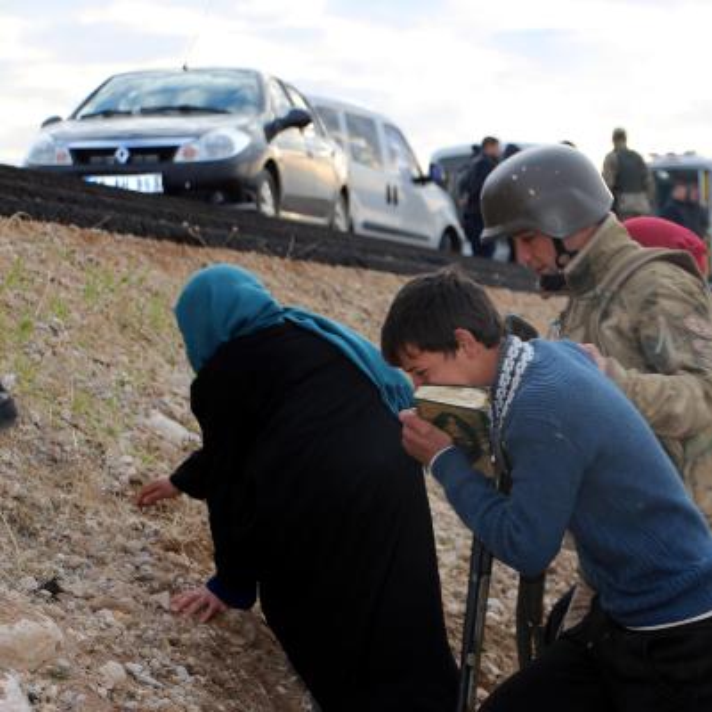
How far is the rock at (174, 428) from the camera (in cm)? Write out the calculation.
Edge pixels: (148, 412), (198, 441)
Physical size ≈ 24.5 cm
Size in pixels = √((198 − 148)² + (441 − 412)²) = 58 px
Focal length ≈ 1620 px
Depth = focal length × physical size / size in pixels = 1620 × 24.5 / 58 = 684.3 cm
